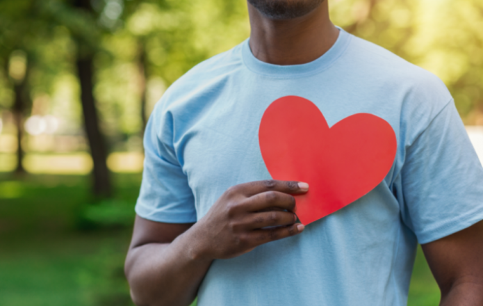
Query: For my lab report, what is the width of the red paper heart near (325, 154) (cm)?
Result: roughly 19.4cm
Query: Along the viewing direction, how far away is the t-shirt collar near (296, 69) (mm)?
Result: The camera is 1019mm from the t-shirt collar near (296, 69).
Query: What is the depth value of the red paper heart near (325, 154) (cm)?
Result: 99.1cm from the camera.
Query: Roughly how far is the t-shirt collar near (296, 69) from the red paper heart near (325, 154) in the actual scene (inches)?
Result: That's roughly 5.4in.
